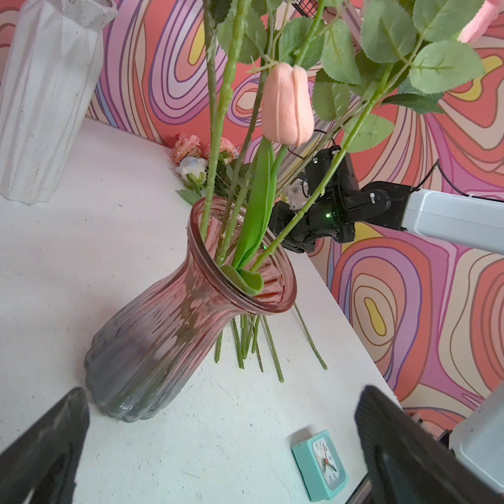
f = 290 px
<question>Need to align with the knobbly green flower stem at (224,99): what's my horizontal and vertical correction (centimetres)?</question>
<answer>Right: 0.3 centimetres / up: 8.0 centimetres</answer>
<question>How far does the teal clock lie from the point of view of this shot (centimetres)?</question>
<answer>38.5 centimetres</answer>
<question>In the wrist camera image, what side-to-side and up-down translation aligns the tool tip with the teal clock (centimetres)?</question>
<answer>Right: 12.7 centimetres / down: 32.7 centimetres</answer>
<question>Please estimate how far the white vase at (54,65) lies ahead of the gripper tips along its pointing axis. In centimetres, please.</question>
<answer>25.8 centimetres</answer>
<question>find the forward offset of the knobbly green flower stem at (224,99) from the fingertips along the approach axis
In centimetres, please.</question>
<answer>10.7 centimetres</answer>
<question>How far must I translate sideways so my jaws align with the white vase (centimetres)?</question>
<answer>Left: 15.7 centimetres</answer>
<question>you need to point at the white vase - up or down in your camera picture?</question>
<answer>Up</answer>
